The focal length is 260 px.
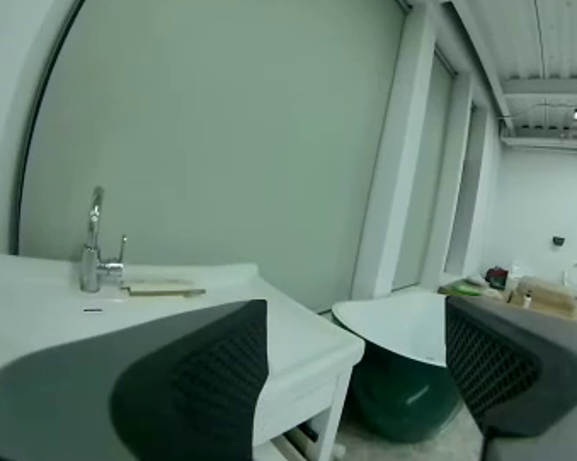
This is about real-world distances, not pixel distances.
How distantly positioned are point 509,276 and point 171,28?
169.67 inches

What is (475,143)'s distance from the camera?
91.39 inches

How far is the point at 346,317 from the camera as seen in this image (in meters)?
1.125

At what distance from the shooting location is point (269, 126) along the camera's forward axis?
3.178ft

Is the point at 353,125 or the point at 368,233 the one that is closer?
the point at 353,125

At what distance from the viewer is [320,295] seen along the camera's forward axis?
4.587 feet

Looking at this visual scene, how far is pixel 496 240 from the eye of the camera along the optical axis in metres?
3.161

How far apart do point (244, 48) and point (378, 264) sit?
4.140 ft

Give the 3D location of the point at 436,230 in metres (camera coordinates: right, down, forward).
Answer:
(1.285, 0.044, 2.043)

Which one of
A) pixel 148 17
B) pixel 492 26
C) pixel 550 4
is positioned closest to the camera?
pixel 148 17

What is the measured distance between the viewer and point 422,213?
6.368ft

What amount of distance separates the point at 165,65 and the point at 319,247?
99.4 centimetres

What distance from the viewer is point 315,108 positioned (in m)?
1.064

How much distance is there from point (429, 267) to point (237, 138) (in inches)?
78.18

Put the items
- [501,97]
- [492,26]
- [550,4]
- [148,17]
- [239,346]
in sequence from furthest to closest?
[501,97] > [492,26] > [550,4] > [148,17] > [239,346]

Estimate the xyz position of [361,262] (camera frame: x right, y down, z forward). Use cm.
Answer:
(42.4, 20.3, 151.6)

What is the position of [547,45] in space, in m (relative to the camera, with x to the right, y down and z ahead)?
(2.139, -1.541, 1.086)

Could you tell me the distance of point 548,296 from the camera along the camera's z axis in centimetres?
135.4

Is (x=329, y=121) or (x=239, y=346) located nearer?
(x=239, y=346)

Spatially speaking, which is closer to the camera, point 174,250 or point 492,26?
point 174,250

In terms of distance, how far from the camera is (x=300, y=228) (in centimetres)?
119.7

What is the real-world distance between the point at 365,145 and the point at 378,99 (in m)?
0.304

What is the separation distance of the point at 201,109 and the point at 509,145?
14.023 ft
